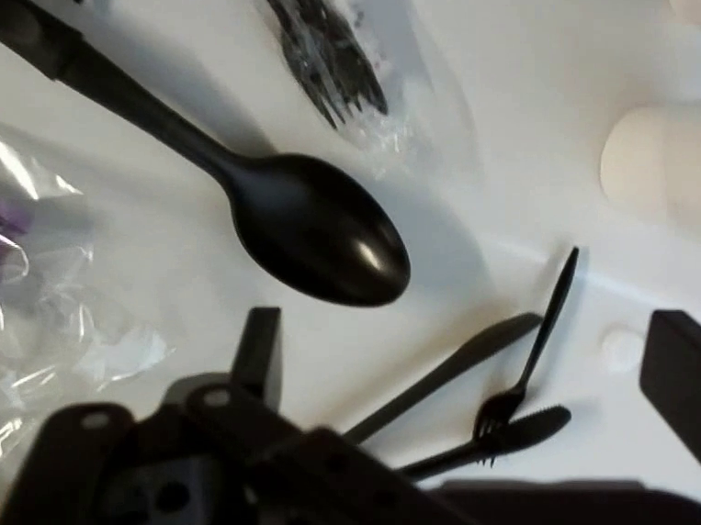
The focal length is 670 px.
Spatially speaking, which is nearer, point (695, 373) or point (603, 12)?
point (695, 373)

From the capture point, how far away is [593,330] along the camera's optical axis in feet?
1.461

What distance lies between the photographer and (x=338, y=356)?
1.275 feet

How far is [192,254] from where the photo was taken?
0.349m

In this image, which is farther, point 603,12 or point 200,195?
point 603,12

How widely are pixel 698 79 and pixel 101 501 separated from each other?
44.7 centimetres

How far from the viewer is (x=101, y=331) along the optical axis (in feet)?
1.121

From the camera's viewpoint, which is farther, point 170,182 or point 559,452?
point 559,452

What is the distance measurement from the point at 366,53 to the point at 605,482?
340 mm

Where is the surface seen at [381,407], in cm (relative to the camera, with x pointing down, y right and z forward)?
(8.8, 1.8, 40.5)

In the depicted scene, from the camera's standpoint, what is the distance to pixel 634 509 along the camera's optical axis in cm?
9.4

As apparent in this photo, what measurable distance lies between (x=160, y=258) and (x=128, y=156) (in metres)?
0.054

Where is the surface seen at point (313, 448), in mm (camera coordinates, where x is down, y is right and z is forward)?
(26, -5, 95)

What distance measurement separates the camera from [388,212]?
38.1cm

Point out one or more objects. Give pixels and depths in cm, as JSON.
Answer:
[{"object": "small black fork", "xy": [549, 318], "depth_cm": 42.3}]

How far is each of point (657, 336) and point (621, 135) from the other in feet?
0.922

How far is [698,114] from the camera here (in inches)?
14.01

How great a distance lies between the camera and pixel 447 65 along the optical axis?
37.2 centimetres
